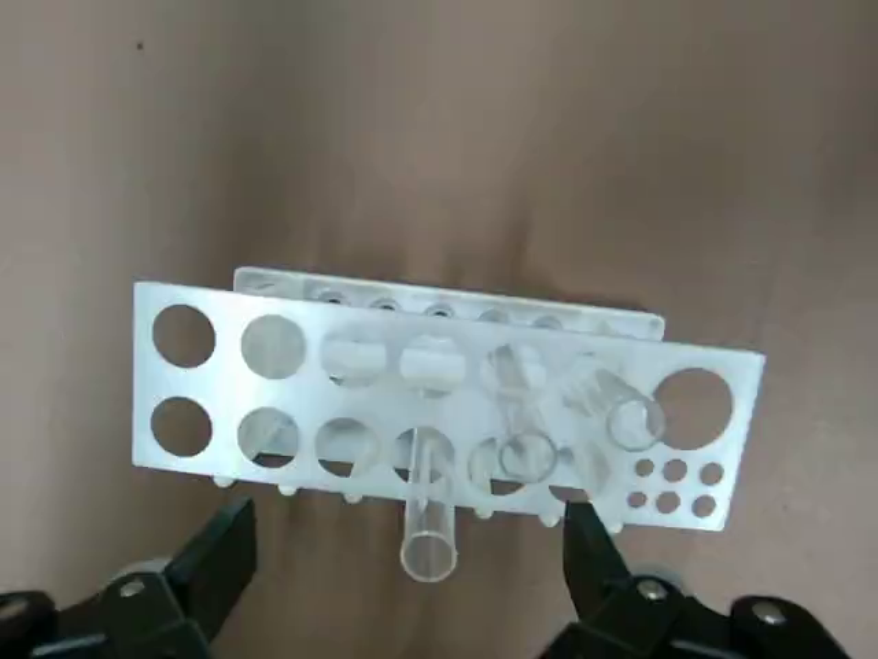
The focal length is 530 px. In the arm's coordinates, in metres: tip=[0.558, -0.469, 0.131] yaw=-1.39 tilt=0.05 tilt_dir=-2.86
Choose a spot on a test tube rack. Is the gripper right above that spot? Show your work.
Test tube rack: at (445, 400)
Going straight down, the gripper lands at: (417, 475)
Gap right in the picture ≈ 0.009 m
Gap up in the picture ≈ 0.023 m
Picture right, in the arm's axes = (cos(yaw), sin(yaw)) = (cos(-1.39), sin(-1.39)) = (0.180, -0.984)
Picture up, in the arm's axes = (-sin(yaw), cos(yaw)) = (0.984, 0.180)
Move = gap right × picture right + gap up × picture up = 0.009 × (0.180, -0.984) + 0.023 × (0.984, 0.180) = (0.024, -0.005) m
Goal = tip + move = (0.558, -0.469) + (0.024, -0.005) = (0.582, -0.474) m
Length of the move = √(0.024² + (-0.005)²) = 0.025 m
Lined up (within 0.02 m)? 0.025 ≥ 0.02, so no
